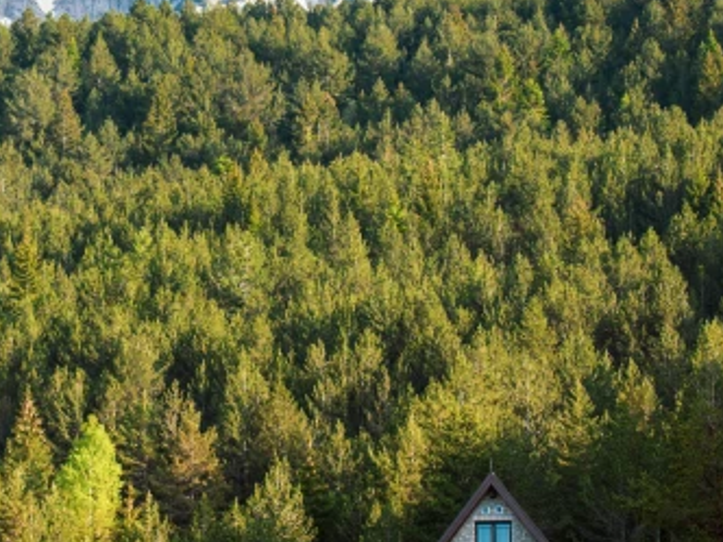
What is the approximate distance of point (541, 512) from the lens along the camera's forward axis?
8052 cm

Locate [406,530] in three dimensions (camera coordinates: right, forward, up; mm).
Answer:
(1821, 78130, -10590)

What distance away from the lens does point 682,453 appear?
1660 inches

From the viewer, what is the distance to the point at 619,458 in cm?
8074

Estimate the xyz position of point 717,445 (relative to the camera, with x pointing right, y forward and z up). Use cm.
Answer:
(752, 4128, -371)

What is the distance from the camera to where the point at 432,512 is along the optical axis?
7851cm

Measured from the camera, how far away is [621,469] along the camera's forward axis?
261 ft

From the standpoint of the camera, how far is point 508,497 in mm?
56846

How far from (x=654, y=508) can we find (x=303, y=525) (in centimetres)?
3725

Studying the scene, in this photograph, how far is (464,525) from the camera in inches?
2248

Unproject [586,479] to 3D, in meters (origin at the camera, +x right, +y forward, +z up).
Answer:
(9.37, 80.64, -8.74)

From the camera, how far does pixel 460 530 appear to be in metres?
57.1

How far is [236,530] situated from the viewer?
7919 centimetres
